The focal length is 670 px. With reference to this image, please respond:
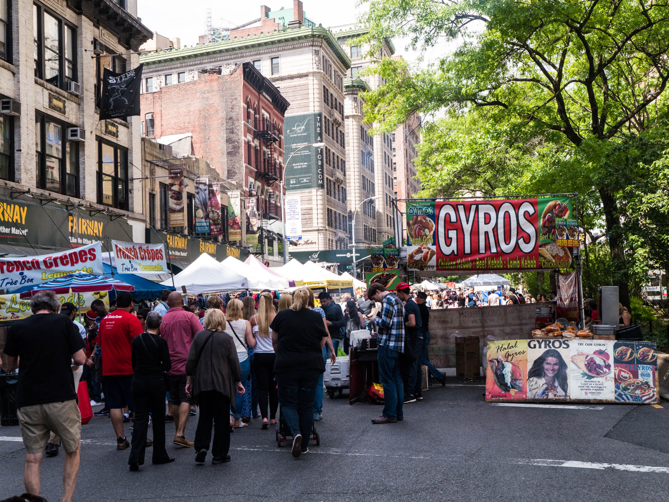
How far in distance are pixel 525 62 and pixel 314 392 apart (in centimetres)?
1539

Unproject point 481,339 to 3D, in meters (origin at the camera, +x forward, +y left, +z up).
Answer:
(15.06, -3.32, -1.99)

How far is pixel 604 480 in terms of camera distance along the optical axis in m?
6.11

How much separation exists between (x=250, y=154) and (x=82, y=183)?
24.0 metres

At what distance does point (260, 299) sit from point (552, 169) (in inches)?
483

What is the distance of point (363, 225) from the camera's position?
79.1m

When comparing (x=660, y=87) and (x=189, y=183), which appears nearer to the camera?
(x=660, y=87)

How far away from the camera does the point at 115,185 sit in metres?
25.5

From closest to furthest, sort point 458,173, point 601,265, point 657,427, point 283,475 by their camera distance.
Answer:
1. point 283,475
2. point 657,427
3. point 601,265
4. point 458,173

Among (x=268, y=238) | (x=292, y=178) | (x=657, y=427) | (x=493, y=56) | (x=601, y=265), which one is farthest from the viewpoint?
(x=292, y=178)

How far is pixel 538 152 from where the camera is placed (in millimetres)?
25078

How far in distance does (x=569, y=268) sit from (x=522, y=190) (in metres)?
7.95

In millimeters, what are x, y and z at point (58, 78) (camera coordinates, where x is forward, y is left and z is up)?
(21953, 9057, 5679)

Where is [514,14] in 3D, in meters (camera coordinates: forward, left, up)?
(16.75, -4.51, 5.92)

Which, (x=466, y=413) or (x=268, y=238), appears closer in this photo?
(x=466, y=413)

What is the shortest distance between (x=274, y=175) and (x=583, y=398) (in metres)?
40.9

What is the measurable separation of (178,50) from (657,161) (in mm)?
54010

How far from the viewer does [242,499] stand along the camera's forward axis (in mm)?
5781

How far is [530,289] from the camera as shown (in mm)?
32625

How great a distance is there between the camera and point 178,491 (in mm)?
6094

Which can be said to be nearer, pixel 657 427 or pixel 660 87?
pixel 657 427

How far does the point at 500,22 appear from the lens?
17.2 metres

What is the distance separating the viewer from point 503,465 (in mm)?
6715
